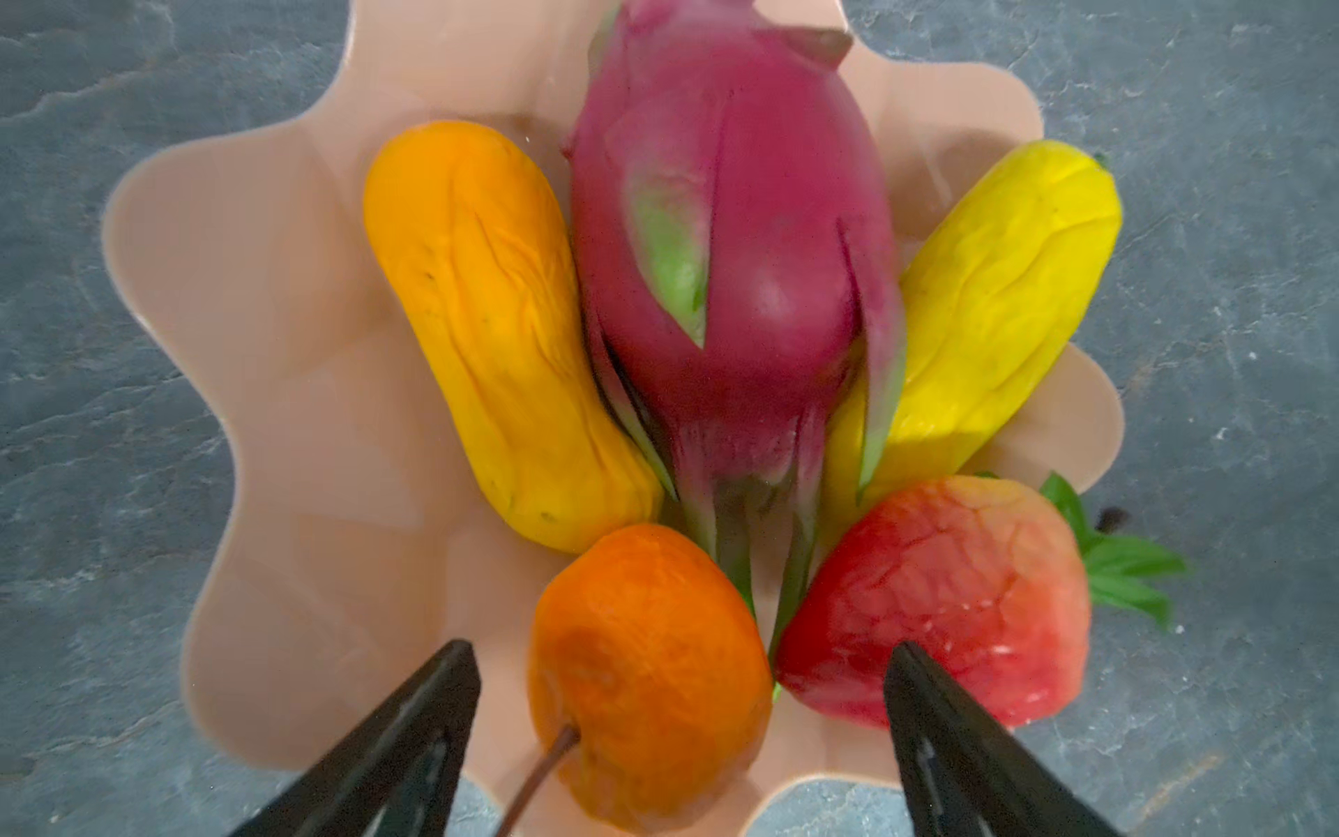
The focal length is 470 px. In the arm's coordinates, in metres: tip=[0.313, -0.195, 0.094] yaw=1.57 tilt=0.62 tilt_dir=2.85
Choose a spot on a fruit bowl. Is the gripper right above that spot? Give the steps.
Fruit bowl: at (252, 290)
Going straight down, the gripper lands at: (666, 661)
Gap right in the image ≈ -0.097 m
Gap up in the image ≈ 0.079 m
Image right, in the arm's axes = (cos(yaw), sin(yaw)) = (cos(1.57), sin(1.57)) = (0.001, 1.000)
Image up, in the arm's axes = (-sin(yaw), cos(yaw)) = (-1.000, 0.001)
Move = gap right × image right + gap up × image up = -0.097 × (0.001, 1.000) + 0.079 × (-1.000, 0.001) = (-0.079, -0.097) m
Goal = tip + move = (0.313, -0.195) + (-0.079, -0.097) = (0.234, -0.292) m
Length of the move = √((-0.079)² + (-0.097)²) = 0.125 m
Lined up (within 0.02 m)? 0.125 ≥ 0.02, so no
